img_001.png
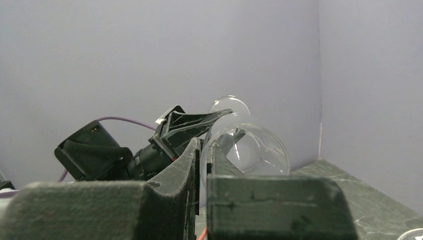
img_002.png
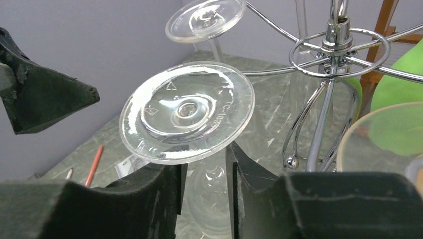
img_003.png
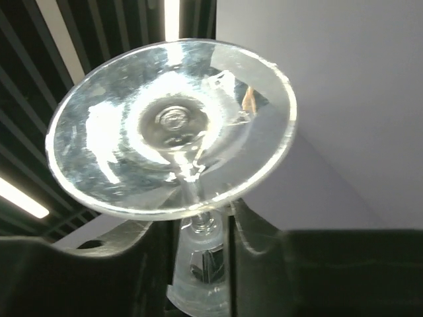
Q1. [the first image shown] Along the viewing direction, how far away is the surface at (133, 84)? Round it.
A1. 61 cm

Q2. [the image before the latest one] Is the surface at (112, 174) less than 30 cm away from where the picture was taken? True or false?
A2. False

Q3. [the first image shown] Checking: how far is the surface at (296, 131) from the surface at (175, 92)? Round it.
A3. 49 cm

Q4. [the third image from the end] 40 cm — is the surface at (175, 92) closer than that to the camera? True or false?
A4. False

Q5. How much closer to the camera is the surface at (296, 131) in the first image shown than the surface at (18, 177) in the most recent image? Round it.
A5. 146 cm

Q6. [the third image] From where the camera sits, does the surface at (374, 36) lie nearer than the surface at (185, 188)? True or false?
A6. False

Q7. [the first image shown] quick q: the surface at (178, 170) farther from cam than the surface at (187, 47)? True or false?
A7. False

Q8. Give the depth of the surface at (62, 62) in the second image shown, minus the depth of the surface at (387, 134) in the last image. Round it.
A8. -15 cm

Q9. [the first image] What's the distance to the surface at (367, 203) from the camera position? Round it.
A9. 65 cm

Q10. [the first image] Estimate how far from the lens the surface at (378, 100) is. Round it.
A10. 62 cm

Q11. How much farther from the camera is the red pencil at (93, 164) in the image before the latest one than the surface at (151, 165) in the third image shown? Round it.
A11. 49 cm

